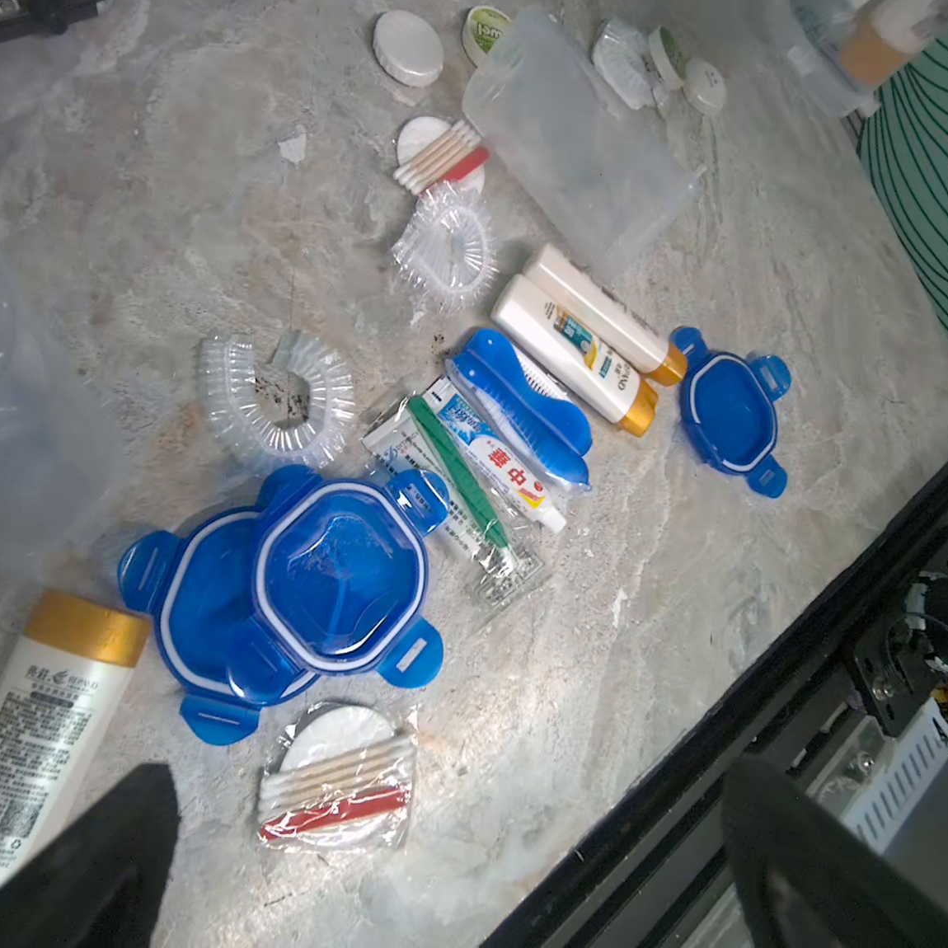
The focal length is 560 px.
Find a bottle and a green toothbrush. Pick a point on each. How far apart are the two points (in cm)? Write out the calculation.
Bottle: at (544, 327), depth ≈ 33.4 cm
Green toothbrush: at (423, 414), depth ≈ 30.7 cm
Offset in the image plane ≈ 8.8 cm
Depth offset = 33.4 - 30.7 = 2.7 cm
Distance = √(offset in the image plane² + depth offset²) = √(8.8² + 2.7²) = 9.2 cm
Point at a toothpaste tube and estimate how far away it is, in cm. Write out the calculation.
Position in the image: (484, 448)
Edges: (430, 388), (559, 530)
Apparent span = √((559 - 430)² + (530 - 388)²) = 192 px
Actual span ≈ 10.7 cm
Distance from the camera = focal length × actual span / apparent span = 560 × 10.7 / 192 = 31.2 cm
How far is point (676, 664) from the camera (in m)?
0.347
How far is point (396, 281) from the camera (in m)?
0.328
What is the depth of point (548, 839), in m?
0.295
